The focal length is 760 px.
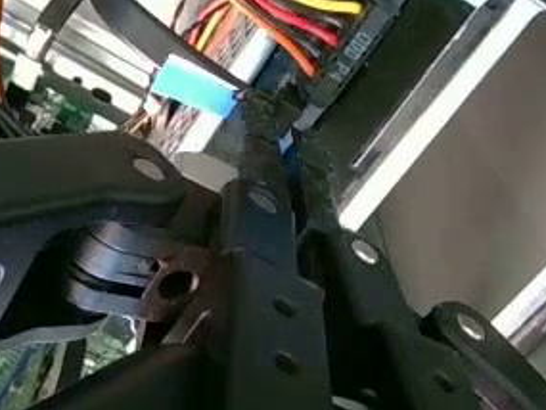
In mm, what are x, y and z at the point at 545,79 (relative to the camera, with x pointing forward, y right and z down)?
(247, 85, -40)

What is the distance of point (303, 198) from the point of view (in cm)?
13.7

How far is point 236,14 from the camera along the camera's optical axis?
21.3 cm

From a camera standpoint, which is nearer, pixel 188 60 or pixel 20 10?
pixel 188 60

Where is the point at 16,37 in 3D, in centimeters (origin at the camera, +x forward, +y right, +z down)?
(29.8, -10.3, -6.7)

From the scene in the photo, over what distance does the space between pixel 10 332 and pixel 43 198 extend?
22mm

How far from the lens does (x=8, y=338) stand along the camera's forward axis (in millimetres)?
102

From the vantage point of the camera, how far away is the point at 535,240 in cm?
21.2

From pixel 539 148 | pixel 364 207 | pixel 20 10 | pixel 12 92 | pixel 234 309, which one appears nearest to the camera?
pixel 234 309

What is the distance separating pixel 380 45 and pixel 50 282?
8.6 centimetres

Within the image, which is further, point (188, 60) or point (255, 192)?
point (188, 60)

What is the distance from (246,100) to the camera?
160mm

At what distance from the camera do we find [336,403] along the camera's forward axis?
0.094 m

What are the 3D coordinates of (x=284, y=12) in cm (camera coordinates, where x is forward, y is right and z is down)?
(15.0, 0.2, -3.8)

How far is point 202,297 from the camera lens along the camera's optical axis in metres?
0.100

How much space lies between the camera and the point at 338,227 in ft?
0.437

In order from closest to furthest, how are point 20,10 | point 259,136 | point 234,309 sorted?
point 234,309, point 259,136, point 20,10

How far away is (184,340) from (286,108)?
7.5 cm

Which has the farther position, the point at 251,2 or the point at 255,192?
the point at 251,2

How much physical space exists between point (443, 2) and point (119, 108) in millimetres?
188

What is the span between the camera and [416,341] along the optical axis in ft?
0.330

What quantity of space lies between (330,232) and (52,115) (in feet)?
0.679
